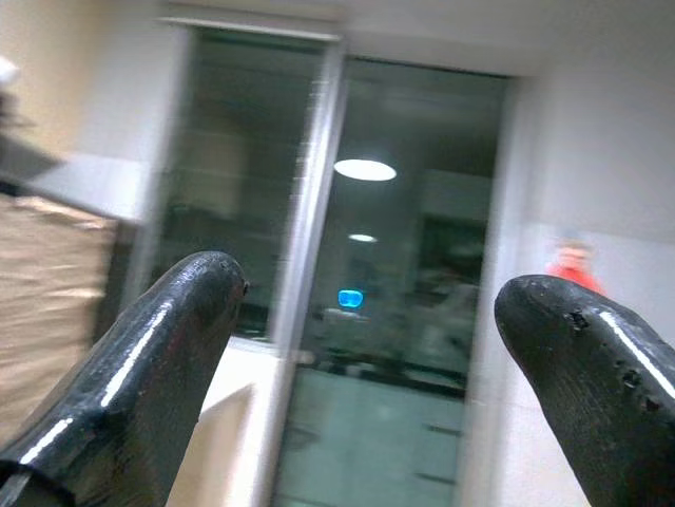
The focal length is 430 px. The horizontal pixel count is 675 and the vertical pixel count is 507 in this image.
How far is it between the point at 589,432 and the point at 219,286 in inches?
2.87

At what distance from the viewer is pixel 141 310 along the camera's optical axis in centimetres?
7.1

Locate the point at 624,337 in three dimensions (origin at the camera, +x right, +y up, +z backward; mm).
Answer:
(46, -13, -66)

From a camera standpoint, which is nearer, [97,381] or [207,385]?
[97,381]

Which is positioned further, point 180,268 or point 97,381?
point 180,268

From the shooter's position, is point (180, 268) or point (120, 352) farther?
point (180, 268)

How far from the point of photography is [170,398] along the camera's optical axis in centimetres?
6.8

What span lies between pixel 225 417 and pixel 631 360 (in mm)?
983

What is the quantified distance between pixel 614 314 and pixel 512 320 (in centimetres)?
2.4

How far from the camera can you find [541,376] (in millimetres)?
85

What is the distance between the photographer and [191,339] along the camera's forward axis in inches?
2.92

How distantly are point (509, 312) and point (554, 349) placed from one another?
15 mm

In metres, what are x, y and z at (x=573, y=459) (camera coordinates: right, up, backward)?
(0.043, -0.037, -0.076)

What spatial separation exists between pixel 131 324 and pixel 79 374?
0.033ft

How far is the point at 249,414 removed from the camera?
3.621 ft

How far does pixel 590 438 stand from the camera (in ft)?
0.234

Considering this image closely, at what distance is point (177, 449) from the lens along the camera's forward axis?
7.2 cm

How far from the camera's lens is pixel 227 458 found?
3.283ft

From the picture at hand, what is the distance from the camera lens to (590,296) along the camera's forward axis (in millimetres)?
77

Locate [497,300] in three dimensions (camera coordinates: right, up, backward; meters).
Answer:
(0.039, -0.012, -0.102)
